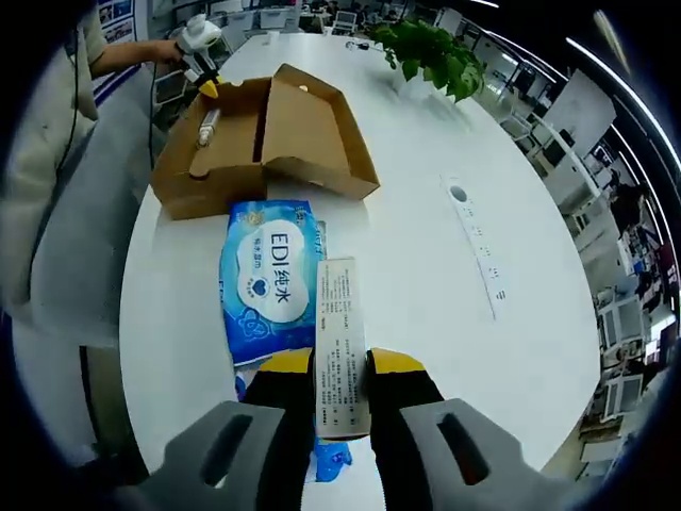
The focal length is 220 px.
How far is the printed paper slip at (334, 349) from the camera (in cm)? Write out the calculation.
Actual span ≈ 2.7 cm
Endpoints: (314, 350), (366, 348)
Span in pixels = √((366 − 314)² + (350 − 348)²) = 52 px
Distance from the camera = focal length × actual span ÷ span in pixels = 220 × 2.7 ÷ 52 = 11.4 cm
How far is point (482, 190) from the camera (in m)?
0.426
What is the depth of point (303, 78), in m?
0.365
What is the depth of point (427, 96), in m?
0.575
